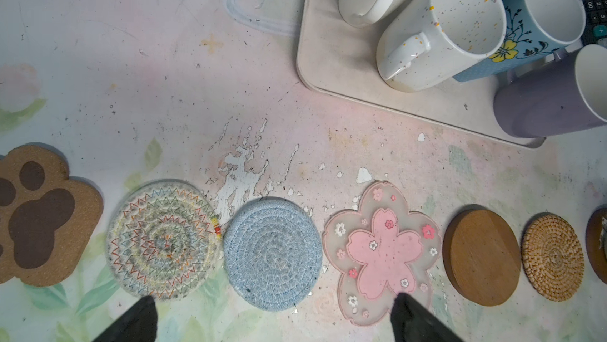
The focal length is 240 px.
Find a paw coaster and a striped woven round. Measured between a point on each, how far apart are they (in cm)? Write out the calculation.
Paw coaster: pixel (19, 218), depth ≈ 21.0 cm
Striped woven round: pixel (271, 245), depth ≈ 25.5 cm
Offset across the image ≈ 22.3 cm
Depth offset = 25.5 − 21.0 = 4.5 cm
Total distance = √(offset across the image² + depth offset²) = √(22.3² + 4.5²) = 22.7 cm
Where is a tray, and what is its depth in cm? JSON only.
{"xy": [336, 52], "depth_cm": 30.3}
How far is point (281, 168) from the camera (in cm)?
27.2
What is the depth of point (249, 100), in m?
0.274
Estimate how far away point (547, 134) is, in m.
0.313
